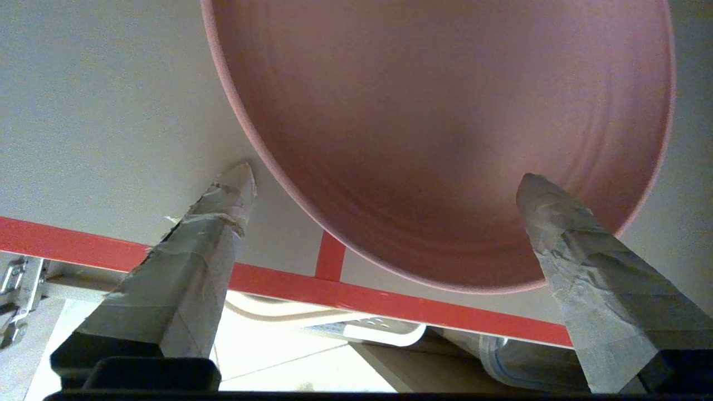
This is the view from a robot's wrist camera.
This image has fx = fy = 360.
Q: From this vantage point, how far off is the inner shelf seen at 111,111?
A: 99 mm.
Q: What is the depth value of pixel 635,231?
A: 170 mm.
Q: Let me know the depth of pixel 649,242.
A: 173 mm.
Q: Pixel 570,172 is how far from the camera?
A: 151 mm.
